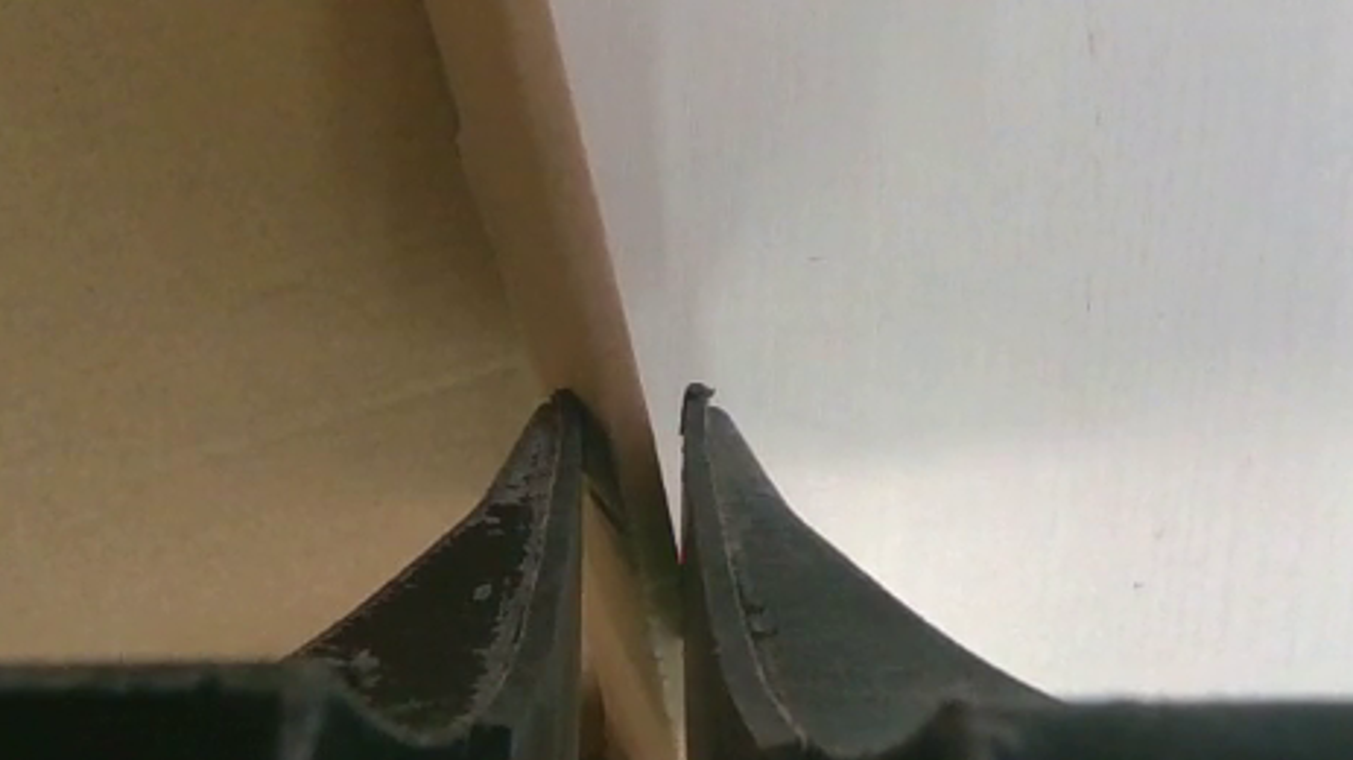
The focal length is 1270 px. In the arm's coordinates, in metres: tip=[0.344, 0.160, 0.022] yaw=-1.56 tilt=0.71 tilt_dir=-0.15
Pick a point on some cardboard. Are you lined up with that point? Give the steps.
Cardboard: pixel (7, 273)
Going straight down, the gripper lands at: (618, 389)
Error right in the image ≈ -0.072 m
Error up in the image ≈ 0.019 m
Image right, in the arm's axes = (cos(yaw), sin(yaw)) = (cos(-1.56), sin(-1.56)) = (0.011, -1.000)
Image up, in the arm's axes = (-sin(yaw), cos(yaw)) = (1.000, 0.011)
Move = error right * image right + error up * image up = -0.072 * (0.011, -1.000) + 0.019 * (1.000, 0.011) = (0.018, 0.072) m
Target = tip + move = (0.344, 0.160) + (0.018, 0.072) = (0.362, 0.232) m
Distance to move = sqrt(0.018^2 + 0.072^2) = 0.074 m
Lined up (within 0.02 m)? 0.074 >= 0.02, so no
